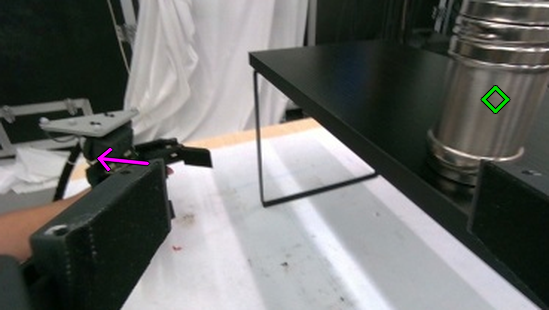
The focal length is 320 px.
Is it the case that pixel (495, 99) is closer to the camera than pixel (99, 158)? yep
